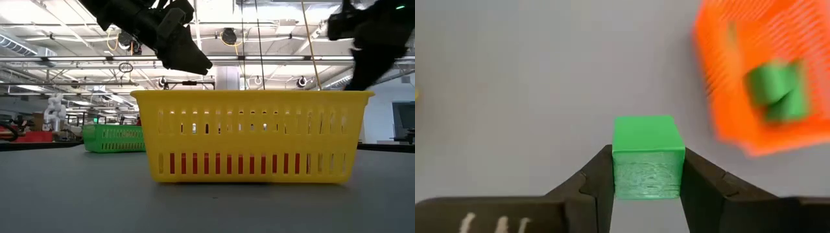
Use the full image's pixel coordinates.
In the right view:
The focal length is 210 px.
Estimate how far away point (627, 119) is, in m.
0.104
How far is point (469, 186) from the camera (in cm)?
17.8
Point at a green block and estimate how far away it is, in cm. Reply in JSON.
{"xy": [647, 155], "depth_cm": 8.3}
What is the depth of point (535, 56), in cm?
20.2
